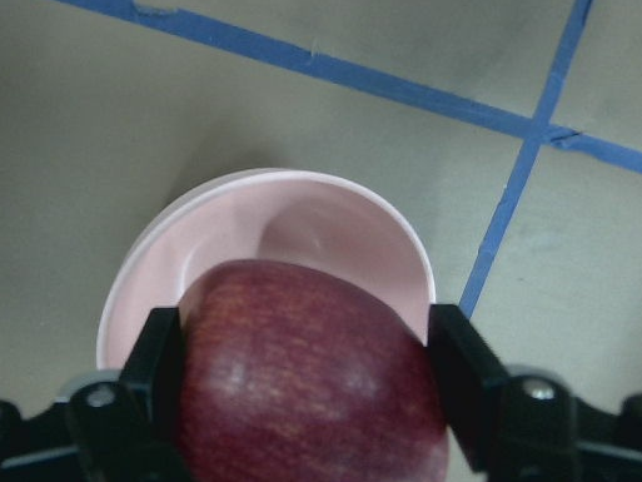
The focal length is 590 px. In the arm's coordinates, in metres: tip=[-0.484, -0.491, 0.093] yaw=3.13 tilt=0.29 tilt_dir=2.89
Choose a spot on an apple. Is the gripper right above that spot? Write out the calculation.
Apple: at (309, 397)
Where the gripper would land: (302, 336)
Error right in the image: about -0.012 m
Error up in the image: about 0.008 m (measured in the arm's xy plane; from this camera angle, the point appears below the landing spot)
Image right, in the arm's axes = (cos(yaw), sin(yaw)) = (cos(3.13), sin(3.13)) = (-1.000, 0.012)
Image up, in the arm's axes = (-sin(yaw), cos(yaw)) = (-0.012, -1.000)
Move = error right * image right + error up * image up = -0.012 * (-1.000, 0.012) + 0.008 * (-0.012, -1.000) = (0.012, -0.008) m
New position = tip + move = (-0.484, -0.491) + (0.012, -0.008) = (-0.472, -0.499) m
Length of the move = sqrt(0.012^2 + (-0.008)^2) = 0.014 m
Lined up (within 0.02 m)? 0.014 < 0.02, so yes
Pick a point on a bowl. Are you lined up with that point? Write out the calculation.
Bowl: at (323, 222)
Where the gripper would land: (302, 336)
Error right in the image: about 0.028 m
Error up in the image: about 0.011 m
Image right, in the arm's axes = (cos(yaw), sin(yaw)) = (cos(3.13), sin(3.13)) = (-1.000, 0.012)
Image up, in the arm's axes = (-sin(yaw), cos(yaw)) = (-0.012, -1.000)
Move = error right * image right + error up * image up = 0.028 * (-1.000, 0.012) + 0.011 * (-0.012, -1.000) = (-0.028, -0.011) m
New position = tip + move = (-0.484, -0.491) + (-0.028, -0.011) = (-0.512, -0.502) m
Length of the move = sqrt((-0.028)^2 + (-0.011)^2) = 0.030 m
Lined up (within 0.02 m)? 0.030 >= 0.02, so no
